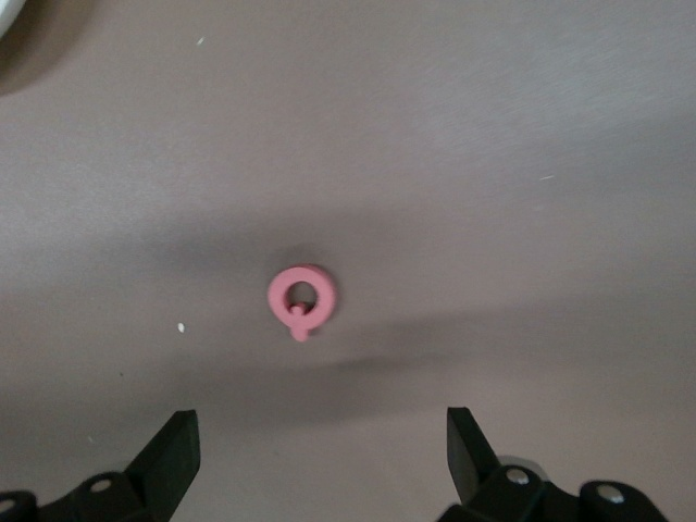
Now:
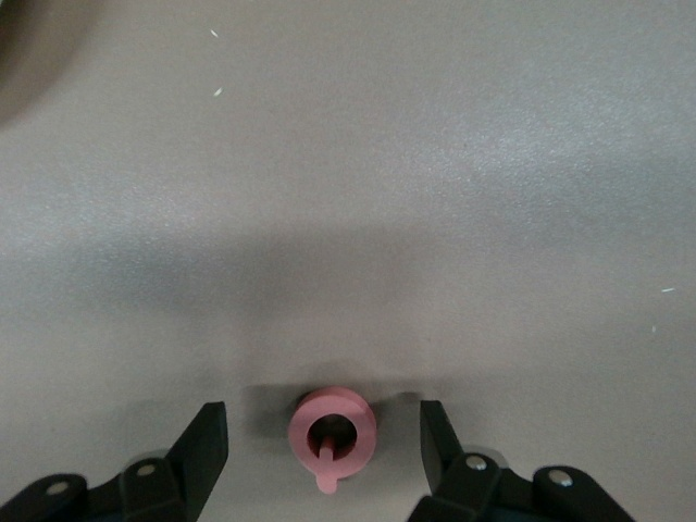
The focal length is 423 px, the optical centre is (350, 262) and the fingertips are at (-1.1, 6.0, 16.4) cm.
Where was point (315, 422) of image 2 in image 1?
[289, 291]
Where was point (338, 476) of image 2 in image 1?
[308, 327]
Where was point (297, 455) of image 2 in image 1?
[275, 312]
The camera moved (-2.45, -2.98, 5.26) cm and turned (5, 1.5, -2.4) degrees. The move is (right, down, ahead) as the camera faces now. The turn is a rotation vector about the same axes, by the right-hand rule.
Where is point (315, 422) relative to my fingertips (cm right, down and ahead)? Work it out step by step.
In image 1: (289, 291)
Lens distortion: small
Corrected for the turn = (289, 291) rotated by (-5, -1.5, 2.4) degrees = (275, 326)
Disparity in y = 326 - 422 = -96 px
Pixels from centre = 326 - 262 = 64 px
Depth = (focal length * move down - pixels from centre * move ahead) / disparity = (423 * (-2.98) - 64 * 5.26) / (-96) = (-1260.54 - 336.64) / (-96) = -1597.18 / (-96) = 16.6 cm
Right of the camera = (x - centre x) * depth / focal length = (315 - 350) * 16.6 / 423 = -1.4 cm
Down from the camera = (y - centre y) * depth / focal length = (422 - 262) * 16.6 / 423 = 6.3 cm
Offset = (right, down, depth) - fingertips = (-1.4, 6.3, 16.6) - (-1.1, 6.0, 16.4) = (-0.3, 0.3, 0.2) cm
Between the fingers? yes
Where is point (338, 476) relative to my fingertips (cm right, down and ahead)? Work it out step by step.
In image 1: (308, 327)
Lens distortion: small
Corrected for the turn = (308, 327) rotated by (-5, -1.5, 2.4) degrees = (292, 364)
Disparity in y = 364 - 476 = -112 px
Pixels from centre = 364 - 262 = 102 px
Depth = (focal length * move down - pixels from centre * move ahead) / disparity = (423 * (-2.98) - 102 * 5.26) / (-112) = (-1260.54 - 536.52) / (-112) = -1797.06 / (-112) = 16.0 cm
Right of the camera = (x - centre x) * depth / focal length = (338 - 350) * 16.0 / 423 = -0.5 cm
Down from the camera = (y - centre y) * depth / focal length = (476 - 262) * 16.0 / 423 = 8.1 cm
Offset = (right, down, depth) - fingertips = (-0.5, 8.1, 16.0) - (-1.1, 6.0, 16.4) = (0.6, 2.1, -0.4) cm
Between the fingers? no
